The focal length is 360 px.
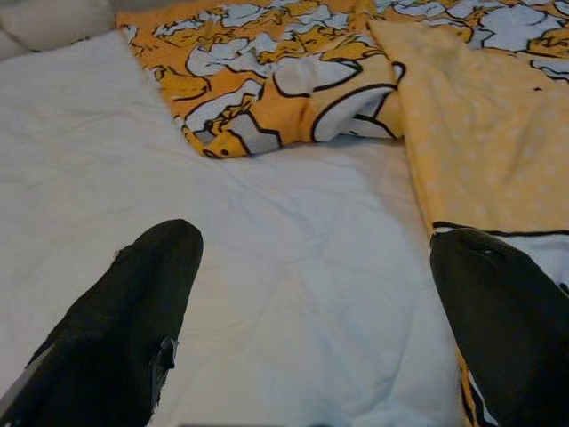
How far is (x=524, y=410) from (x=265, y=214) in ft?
1.093

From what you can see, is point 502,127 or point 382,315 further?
point 502,127

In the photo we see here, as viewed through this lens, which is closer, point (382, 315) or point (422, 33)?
point (382, 315)

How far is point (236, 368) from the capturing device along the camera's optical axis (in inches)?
10.84

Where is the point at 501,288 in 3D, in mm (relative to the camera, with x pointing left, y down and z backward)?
(-43, 15, -72)

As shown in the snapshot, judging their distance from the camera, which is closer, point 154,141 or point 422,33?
point 422,33

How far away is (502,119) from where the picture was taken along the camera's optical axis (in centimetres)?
38.3

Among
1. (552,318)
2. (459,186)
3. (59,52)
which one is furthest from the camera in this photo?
(59,52)

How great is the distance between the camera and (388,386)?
269 millimetres

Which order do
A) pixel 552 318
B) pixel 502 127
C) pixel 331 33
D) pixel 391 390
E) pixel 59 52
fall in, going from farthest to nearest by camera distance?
pixel 59 52, pixel 331 33, pixel 502 127, pixel 391 390, pixel 552 318

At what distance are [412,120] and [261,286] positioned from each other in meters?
0.225

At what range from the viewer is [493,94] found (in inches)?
16.26

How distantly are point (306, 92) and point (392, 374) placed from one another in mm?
322

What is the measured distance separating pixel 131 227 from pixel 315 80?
0.274 metres

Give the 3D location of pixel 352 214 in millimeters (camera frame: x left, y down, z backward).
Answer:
(-67, 2, -375)

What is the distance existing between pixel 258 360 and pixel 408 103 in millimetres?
292

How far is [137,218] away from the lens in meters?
0.409

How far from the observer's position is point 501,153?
1.192 ft

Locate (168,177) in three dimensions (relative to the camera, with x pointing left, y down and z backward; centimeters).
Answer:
(15.1, -4.5, -45.9)

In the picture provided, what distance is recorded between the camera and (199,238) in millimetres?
104

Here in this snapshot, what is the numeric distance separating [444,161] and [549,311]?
1.016 feet

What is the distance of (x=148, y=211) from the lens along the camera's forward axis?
1.365 feet

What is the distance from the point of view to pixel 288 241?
359mm
